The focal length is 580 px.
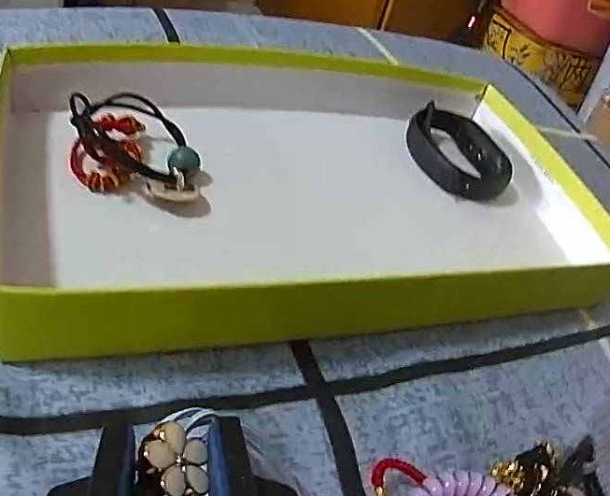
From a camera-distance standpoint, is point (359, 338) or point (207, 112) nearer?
point (359, 338)

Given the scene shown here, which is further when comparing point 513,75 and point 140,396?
point 513,75

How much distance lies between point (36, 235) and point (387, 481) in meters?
0.14

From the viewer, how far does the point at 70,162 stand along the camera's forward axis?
21.8 cm

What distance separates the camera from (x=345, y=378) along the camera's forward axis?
187 millimetres

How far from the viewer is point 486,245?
0.871ft

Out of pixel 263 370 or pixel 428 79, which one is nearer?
pixel 263 370

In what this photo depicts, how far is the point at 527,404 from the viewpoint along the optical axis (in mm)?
204

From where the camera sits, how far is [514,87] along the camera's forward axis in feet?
1.45

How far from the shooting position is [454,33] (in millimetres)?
1154

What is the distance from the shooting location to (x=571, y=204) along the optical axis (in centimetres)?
28.9

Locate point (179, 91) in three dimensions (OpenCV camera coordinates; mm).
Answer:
(-59, -77, 270)

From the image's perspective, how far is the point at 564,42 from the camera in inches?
40.09

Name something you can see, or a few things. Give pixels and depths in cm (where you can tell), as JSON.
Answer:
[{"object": "lime-green tray", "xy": [299, 300], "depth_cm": 17.1}, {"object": "black wristband", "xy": [458, 155]}, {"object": "flower-charm hair tie", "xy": [173, 465]}]

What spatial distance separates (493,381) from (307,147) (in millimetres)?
140

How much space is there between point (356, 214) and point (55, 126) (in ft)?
0.46

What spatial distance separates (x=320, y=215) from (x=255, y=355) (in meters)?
0.08

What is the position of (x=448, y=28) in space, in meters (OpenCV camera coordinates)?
(0.326, -0.464, 1.148)
